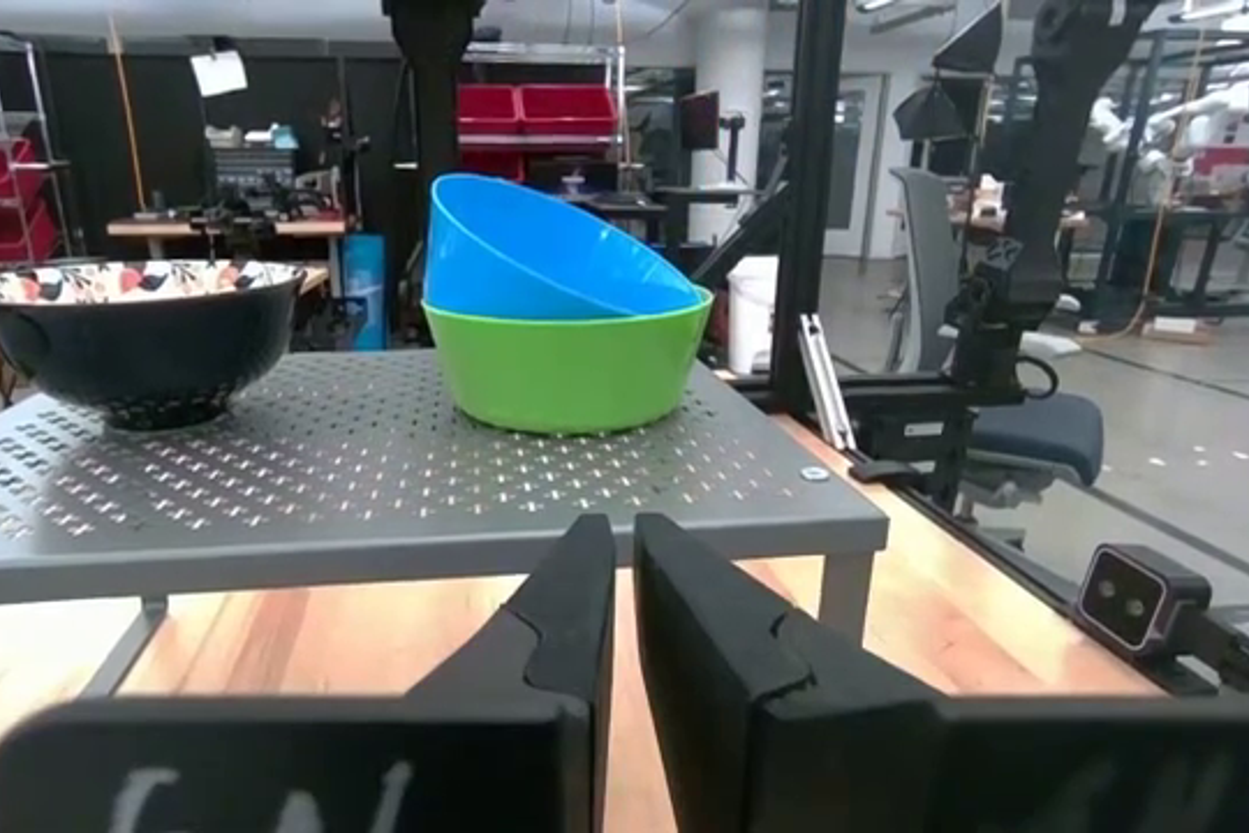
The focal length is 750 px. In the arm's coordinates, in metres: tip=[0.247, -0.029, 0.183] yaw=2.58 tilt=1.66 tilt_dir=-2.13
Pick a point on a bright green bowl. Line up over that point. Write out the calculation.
Bright green bowl: at (565, 373)
Going straight down, the gripper lands at: (617, 796)
Error right in the picture ≈ -0.008 m
Error up in the picture ≈ 0.166 m
Picture right, in the arm's axes = (cos(yaw), sin(yaw)) = (cos(2.58), sin(2.58)) = (-0.846, 0.533)
Picture up, in the arm's axes = (-sin(yaw), cos(yaw)) = (-0.533, -0.846)
Move = error right × picture right + error up × picture up = -0.008 × (-0.846, 0.533) + 0.166 × (-0.533, -0.846) = (-0.082, -0.145) m
New position = tip + move = (0.247, -0.029) + (-0.082, -0.145) = (0.165, -0.174) m
Distance to move = √((-0.082)² + (-0.145)²) = 0.167 m
Lined up to begin with (within 0.02 m)? 0.167 ≥ 0.02, so no
